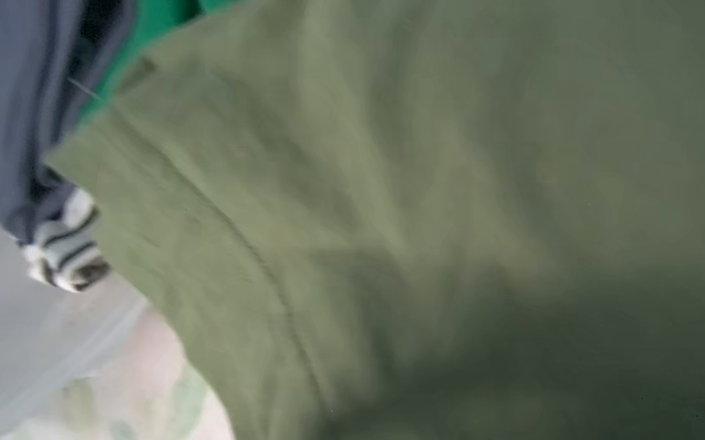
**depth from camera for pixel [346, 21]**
about 0.117 meters

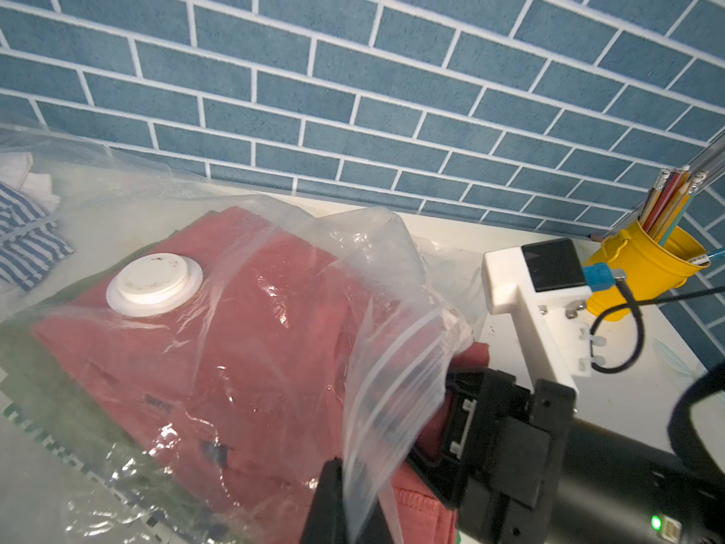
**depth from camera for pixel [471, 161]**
about 0.473 meters

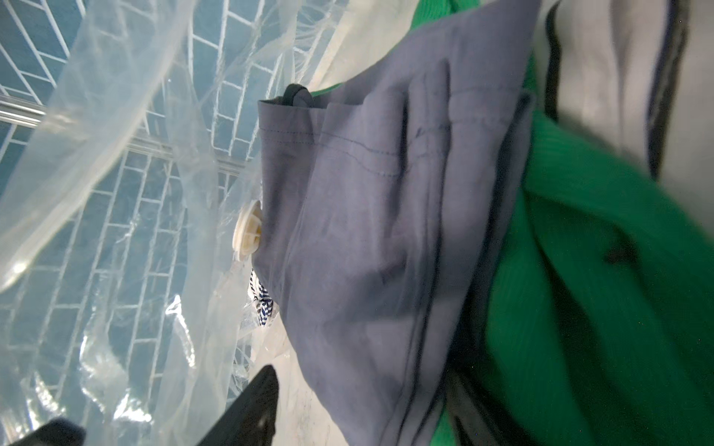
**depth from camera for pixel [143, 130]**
about 0.574 meters

